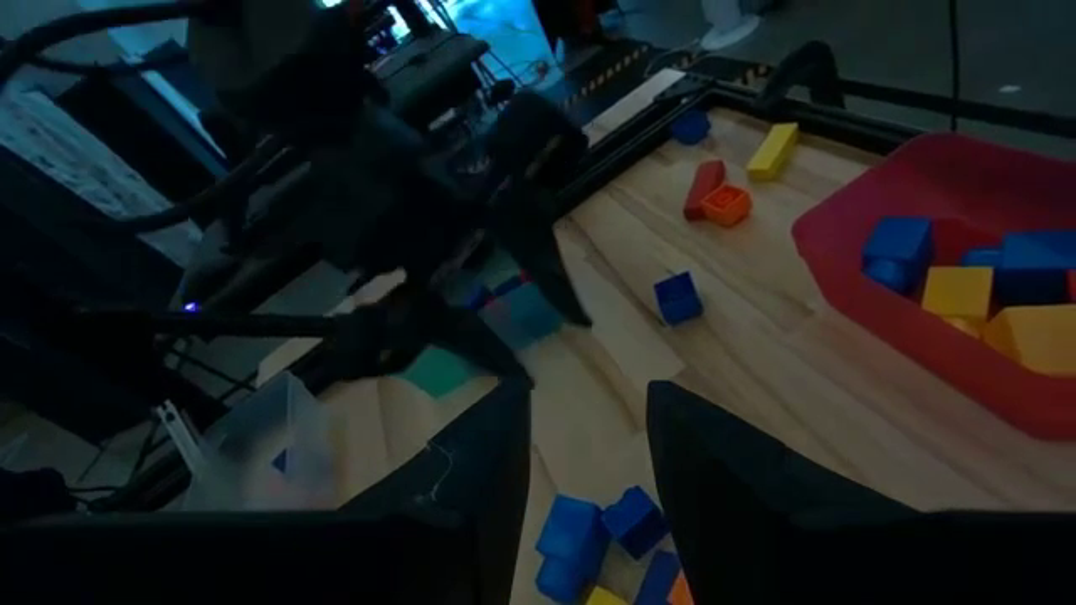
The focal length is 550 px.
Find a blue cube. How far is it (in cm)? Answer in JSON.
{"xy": [632, 520], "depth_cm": 32.3}
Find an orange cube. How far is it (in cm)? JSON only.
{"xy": [727, 204], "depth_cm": 50.1}
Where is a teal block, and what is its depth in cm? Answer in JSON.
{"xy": [439, 372], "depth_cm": 52.9}
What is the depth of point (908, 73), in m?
1.87
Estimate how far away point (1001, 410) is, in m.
0.28
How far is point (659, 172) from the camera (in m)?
0.63
